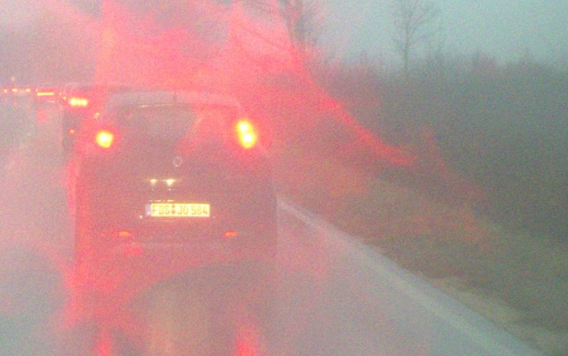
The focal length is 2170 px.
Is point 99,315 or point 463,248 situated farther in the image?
point 463,248

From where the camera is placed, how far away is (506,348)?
12.7 m

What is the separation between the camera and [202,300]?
1674 centimetres

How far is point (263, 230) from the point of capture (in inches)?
663

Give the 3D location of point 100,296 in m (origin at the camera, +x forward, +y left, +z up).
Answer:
(16.66, 1.41, -0.90)

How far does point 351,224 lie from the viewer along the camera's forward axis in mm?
16672

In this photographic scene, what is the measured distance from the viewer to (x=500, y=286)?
16.2 m

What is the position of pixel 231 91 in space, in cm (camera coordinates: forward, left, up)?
(1689, 41, 66)

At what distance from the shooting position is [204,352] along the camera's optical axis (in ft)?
55.0

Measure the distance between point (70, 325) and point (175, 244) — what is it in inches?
40.8

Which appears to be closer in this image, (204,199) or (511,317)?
(511,317)

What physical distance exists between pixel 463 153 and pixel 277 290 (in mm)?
27343

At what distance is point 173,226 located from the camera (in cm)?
1676

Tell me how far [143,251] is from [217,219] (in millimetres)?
630

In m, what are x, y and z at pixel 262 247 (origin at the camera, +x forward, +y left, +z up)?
(16.86, 0.17, -0.53)

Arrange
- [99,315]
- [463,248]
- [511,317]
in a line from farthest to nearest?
[463,248] → [99,315] → [511,317]

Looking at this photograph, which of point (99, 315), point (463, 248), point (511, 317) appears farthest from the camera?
point (463, 248)

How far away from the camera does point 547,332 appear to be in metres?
13.3

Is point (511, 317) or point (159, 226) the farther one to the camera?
point (159, 226)

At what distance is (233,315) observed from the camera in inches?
662

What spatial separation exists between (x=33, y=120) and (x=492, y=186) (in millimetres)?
10662

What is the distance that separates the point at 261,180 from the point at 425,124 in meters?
31.0

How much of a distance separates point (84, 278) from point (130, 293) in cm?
37
